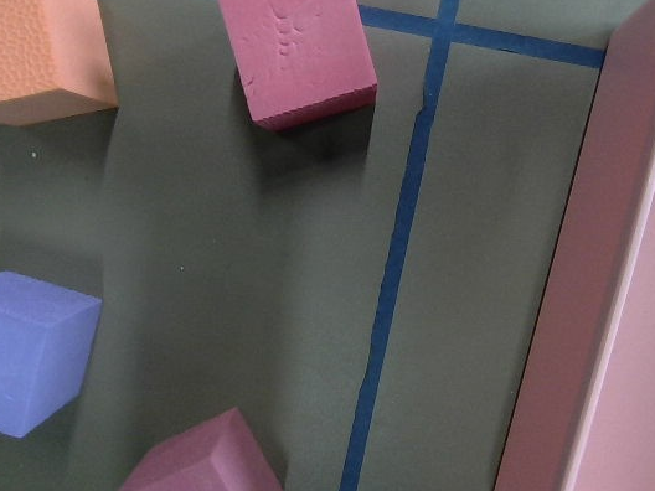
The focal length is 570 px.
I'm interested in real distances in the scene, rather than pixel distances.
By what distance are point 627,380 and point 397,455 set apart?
0.14 m

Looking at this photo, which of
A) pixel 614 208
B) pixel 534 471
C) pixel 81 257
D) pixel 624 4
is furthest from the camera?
pixel 81 257

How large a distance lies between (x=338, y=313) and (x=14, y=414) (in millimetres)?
170

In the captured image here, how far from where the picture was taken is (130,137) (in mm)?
325

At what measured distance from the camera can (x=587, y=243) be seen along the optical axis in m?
0.27

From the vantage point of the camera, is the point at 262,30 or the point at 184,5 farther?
the point at 184,5

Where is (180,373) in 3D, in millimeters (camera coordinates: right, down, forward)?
(-86, 75, 339)

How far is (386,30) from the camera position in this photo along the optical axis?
0.31 meters

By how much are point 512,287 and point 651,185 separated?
118 mm

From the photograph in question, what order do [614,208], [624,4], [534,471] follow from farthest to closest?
[624,4] → [534,471] → [614,208]

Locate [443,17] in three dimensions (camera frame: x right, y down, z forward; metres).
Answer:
(0.063, -0.123, 0.305)

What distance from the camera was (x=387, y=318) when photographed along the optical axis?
0.33 metres

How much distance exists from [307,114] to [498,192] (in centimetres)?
11.4

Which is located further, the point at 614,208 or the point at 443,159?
the point at 443,159

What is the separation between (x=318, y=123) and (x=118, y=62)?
117 mm

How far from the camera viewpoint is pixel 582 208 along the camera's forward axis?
0.28 metres

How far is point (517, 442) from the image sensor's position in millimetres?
305

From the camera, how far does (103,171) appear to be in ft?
1.08

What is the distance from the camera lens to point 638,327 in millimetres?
315

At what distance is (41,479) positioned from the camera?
0.35 m

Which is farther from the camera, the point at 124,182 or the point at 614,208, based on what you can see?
the point at 124,182

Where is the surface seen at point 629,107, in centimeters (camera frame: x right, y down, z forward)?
(13.2, -6.1, 24.6)

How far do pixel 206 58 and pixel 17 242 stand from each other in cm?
15.3
